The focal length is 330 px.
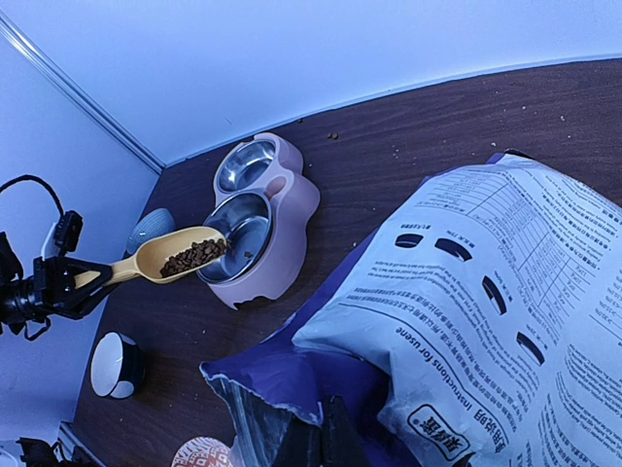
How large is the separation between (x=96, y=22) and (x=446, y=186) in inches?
28.28

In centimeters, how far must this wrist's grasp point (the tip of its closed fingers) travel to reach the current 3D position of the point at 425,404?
4.0

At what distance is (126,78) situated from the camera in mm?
601

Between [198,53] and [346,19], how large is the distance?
28.6cm

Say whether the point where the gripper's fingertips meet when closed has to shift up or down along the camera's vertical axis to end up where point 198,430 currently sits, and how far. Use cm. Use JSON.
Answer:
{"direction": "down", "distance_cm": 20.8}

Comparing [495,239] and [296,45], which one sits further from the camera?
[296,45]

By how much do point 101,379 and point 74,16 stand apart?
27.82 inches

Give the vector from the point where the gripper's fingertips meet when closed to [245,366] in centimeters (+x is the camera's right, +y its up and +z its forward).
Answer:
(-2.5, 1.1, 0.8)

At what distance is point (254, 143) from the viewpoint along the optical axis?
55.0cm

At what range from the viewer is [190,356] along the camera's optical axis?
1.428ft

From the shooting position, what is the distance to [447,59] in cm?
47.1

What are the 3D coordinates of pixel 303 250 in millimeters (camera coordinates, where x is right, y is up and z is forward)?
(-16, -25, 432)

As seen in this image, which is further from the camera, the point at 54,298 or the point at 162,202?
the point at 162,202

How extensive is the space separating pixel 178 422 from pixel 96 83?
0.743 m

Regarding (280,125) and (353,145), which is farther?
(280,125)

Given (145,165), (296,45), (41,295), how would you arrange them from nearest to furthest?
(41,295) < (296,45) < (145,165)

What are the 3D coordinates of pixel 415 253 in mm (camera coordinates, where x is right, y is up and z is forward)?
(45, -10, 146)

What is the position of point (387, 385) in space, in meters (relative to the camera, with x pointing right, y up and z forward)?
(0.025, -0.055, 0.107)

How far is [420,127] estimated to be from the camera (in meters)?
0.452

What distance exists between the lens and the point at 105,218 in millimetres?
709

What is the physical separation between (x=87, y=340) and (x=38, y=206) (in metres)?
0.321

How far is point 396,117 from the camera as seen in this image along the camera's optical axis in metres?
0.490

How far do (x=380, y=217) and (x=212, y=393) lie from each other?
0.317 meters

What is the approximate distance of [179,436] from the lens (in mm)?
370

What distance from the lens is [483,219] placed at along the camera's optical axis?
0.512ft

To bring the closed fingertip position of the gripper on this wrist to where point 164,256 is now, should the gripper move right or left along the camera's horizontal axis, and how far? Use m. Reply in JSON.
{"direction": "left", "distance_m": 0.199}

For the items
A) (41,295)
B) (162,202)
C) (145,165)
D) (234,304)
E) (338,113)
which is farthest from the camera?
(145,165)
